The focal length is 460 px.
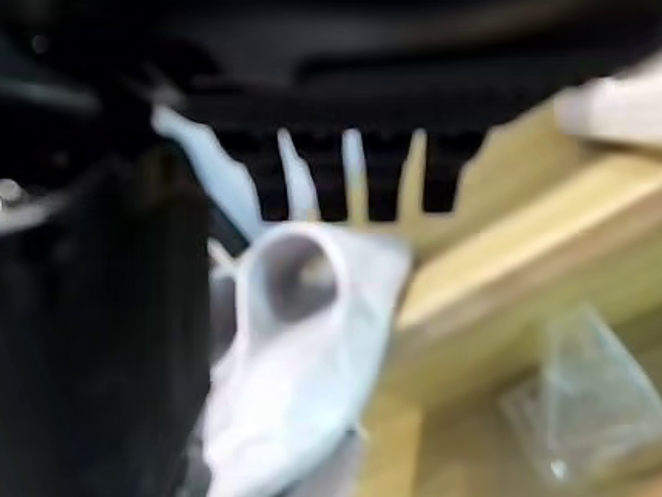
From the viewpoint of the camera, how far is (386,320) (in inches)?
9.39

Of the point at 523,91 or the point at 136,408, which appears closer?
the point at 523,91

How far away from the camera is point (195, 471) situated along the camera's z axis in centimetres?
11.2

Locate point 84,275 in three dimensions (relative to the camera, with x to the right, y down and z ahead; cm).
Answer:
(-3.5, 0.4, 7.0)

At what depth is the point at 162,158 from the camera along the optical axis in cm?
7.4

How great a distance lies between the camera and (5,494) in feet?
0.264

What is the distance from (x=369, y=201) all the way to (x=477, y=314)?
11.9 centimetres

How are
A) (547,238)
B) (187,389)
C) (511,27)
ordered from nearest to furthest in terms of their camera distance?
1. (511,27)
2. (187,389)
3. (547,238)

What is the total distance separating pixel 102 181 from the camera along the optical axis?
0.068m

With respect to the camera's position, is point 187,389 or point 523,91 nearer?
point 523,91

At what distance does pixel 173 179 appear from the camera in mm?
78

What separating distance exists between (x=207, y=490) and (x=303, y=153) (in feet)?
0.288

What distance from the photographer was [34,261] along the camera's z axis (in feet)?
0.216

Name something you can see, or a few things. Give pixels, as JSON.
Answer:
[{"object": "small clear plastic bag", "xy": [590, 402]}]

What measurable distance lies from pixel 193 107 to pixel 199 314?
0.136 ft

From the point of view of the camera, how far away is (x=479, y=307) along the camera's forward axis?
0.709 feet

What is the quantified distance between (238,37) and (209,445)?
25.4 centimetres

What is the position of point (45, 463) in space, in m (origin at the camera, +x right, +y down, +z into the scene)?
(-0.045, 0.034, 0.081)
